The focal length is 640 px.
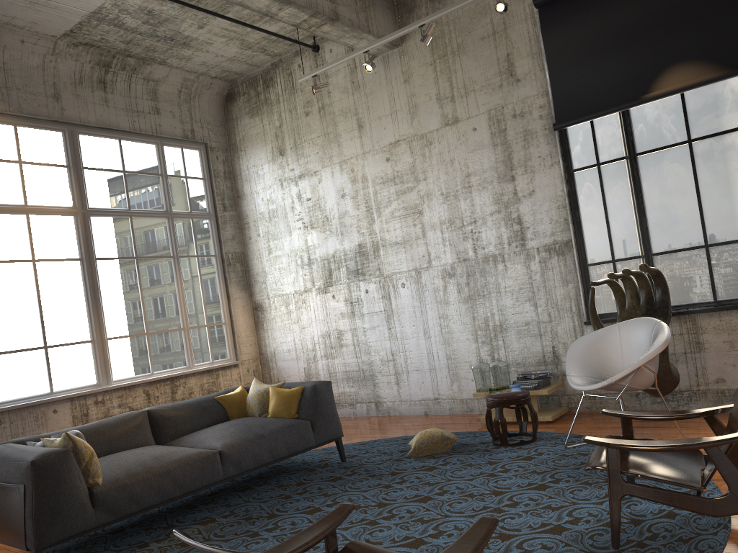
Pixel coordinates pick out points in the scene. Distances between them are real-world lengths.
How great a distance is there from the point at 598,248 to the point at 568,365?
1862 millimetres

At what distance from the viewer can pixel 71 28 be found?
756 cm

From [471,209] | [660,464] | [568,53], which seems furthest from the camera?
[471,209]

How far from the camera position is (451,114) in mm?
7669

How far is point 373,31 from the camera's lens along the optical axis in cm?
759

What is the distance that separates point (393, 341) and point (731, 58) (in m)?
4.83

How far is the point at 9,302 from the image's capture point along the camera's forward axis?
729 cm

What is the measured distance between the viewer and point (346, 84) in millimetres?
8601

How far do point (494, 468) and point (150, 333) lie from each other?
5331 millimetres

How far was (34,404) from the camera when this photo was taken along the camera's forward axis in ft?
23.7

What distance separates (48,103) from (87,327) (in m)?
2.81

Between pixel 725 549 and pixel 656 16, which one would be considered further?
pixel 656 16

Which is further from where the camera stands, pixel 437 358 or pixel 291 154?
pixel 291 154

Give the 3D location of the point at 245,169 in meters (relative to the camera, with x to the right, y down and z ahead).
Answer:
(-1.92, -1.98, 9.91)

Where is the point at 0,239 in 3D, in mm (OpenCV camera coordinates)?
(-4212, -660, 7299)

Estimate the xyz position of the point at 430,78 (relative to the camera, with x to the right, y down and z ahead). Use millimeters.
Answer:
(753, -2679, 7808)

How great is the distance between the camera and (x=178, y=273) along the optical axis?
9.11m

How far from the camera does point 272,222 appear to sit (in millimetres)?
9645

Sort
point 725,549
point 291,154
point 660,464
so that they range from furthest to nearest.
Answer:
point 291,154, point 660,464, point 725,549

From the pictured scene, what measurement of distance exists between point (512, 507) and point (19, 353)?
5.88m

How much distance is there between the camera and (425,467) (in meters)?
5.58

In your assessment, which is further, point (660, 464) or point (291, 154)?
point (291, 154)

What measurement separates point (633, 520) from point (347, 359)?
556 centimetres
